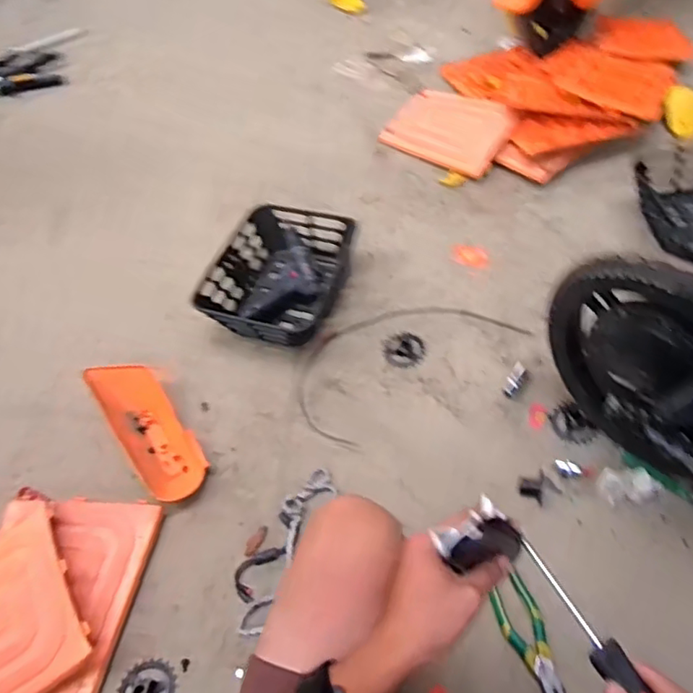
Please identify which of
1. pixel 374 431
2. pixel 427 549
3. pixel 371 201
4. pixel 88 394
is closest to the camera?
pixel 427 549

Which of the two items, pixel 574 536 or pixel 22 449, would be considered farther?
pixel 22 449

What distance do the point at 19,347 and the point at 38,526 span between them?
1.538 feet

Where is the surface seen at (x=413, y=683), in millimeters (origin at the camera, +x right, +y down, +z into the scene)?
(105, 499, 875)

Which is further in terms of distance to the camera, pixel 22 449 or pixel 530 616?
pixel 22 449

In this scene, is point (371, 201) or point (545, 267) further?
point (371, 201)

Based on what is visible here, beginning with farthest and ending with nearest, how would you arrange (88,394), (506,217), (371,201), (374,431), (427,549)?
(371,201)
(506,217)
(88,394)
(374,431)
(427,549)

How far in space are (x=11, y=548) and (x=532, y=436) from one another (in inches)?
35.03

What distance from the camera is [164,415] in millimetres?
1146

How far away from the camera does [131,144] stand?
1743 millimetres

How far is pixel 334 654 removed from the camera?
471 mm

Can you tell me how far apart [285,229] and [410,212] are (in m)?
0.332

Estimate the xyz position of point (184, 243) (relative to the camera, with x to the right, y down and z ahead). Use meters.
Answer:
(-0.384, -0.252, 1.418)

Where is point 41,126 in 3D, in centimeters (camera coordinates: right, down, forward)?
(-94.2, -69.2, 186.1)

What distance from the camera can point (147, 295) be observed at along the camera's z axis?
1.321 meters

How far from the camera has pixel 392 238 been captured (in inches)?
55.31

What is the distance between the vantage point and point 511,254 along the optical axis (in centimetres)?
126.4

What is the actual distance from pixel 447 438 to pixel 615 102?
101.1 centimetres

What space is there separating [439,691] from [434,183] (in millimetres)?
1105

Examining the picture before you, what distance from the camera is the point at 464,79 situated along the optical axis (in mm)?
1670

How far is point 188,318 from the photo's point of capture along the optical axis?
50.64 inches

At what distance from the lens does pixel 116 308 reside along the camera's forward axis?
1.319 m

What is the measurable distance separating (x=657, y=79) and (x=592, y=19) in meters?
0.485
